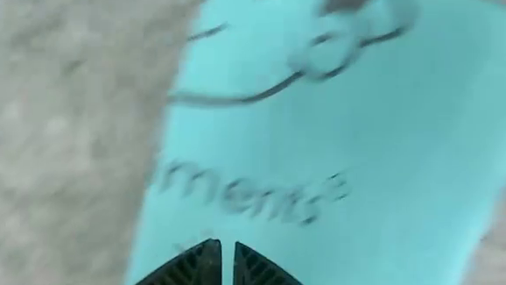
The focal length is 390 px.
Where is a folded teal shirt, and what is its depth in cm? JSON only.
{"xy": [356, 152], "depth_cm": 16.1}
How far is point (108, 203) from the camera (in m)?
0.18
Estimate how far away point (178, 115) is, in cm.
15.1
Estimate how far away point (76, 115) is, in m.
0.17
